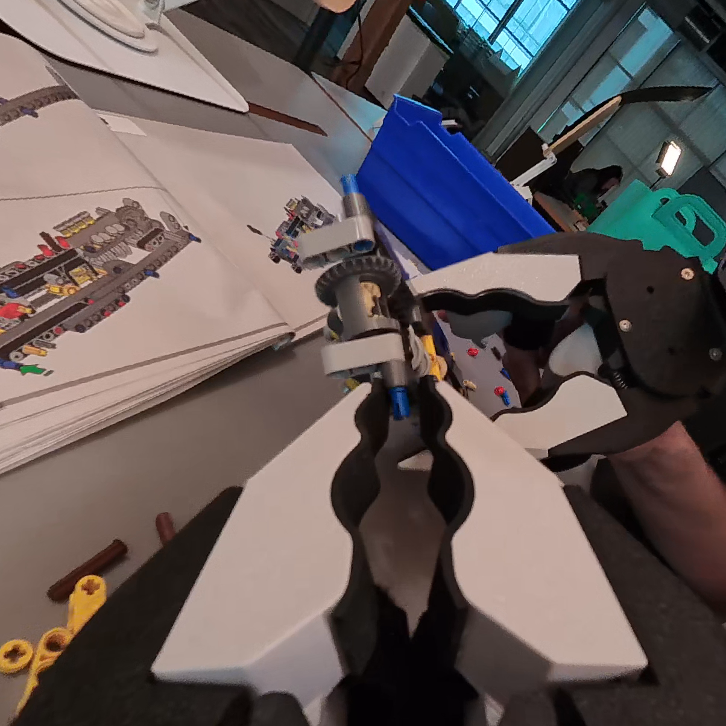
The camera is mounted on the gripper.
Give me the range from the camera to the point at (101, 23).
Approximately 44.4 centimeters.
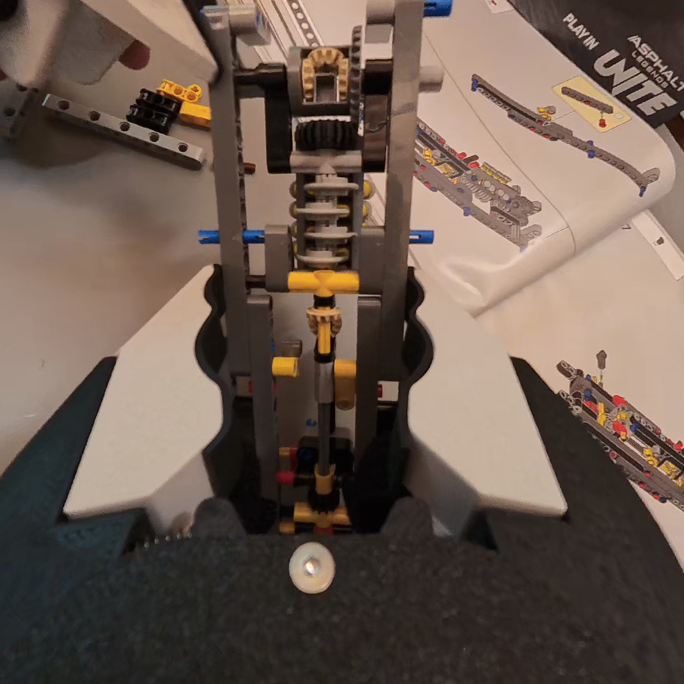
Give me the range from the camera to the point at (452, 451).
Approximately 7.2 centimeters.
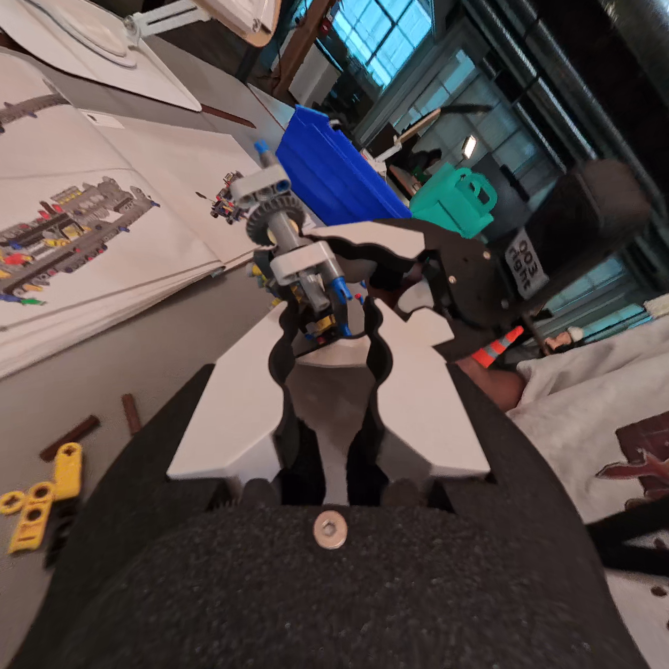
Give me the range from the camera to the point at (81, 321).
Approximately 16.2 centimeters.
